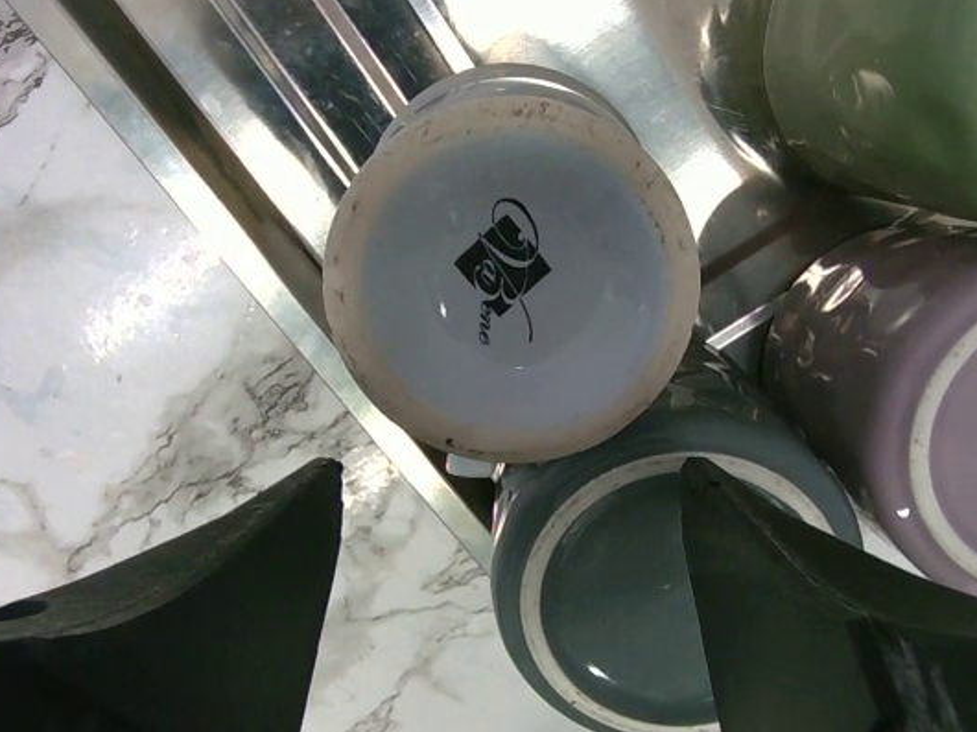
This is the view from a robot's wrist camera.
Suppose the grey mug at pixel (655, 600) is pushed on its left side, camera view. Does it slide toward the inverted white mug at pixel (507, 264)? Return JSON. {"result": "no"}
Which half of the photo would a careless crop have to discard to lose the grey mug at pixel (655, 600), left or right? Return JSON. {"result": "right"}
If a printer prints this photo starting from its top edge, which of the inverted white mug at pixel (507, 264) or the grey mug at pixel (655, 600) gets printed first? Return JSON. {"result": "the inverted white mug"}
To shove the tray at pixel (266, 63) toward the middle of the image, which side of it do you press on, left or right? Return JSON. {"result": "left"}
